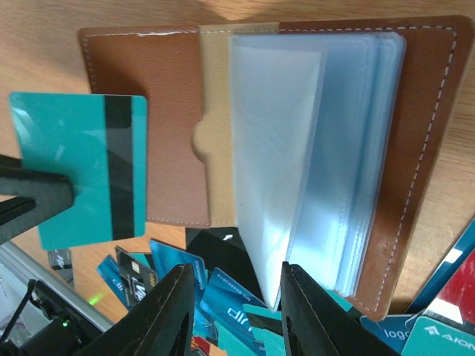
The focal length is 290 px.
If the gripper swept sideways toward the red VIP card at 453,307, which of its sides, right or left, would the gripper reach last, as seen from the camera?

right

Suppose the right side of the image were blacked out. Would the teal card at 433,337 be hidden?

yes

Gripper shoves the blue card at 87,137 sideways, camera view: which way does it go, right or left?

left

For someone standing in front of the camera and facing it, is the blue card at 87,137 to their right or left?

right

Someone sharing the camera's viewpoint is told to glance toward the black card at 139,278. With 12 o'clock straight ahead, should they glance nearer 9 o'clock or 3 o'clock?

9 o'clock

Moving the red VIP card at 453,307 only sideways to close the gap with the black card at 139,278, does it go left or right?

left

